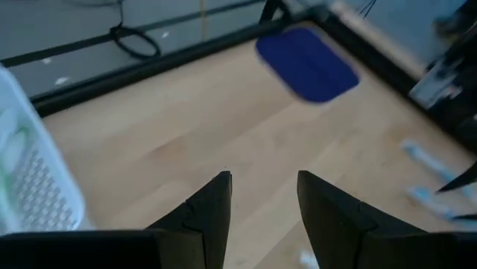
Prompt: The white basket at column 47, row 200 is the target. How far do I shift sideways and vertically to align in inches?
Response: 8.4 left, 3.7 down

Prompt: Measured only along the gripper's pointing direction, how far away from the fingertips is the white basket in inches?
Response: 4.6

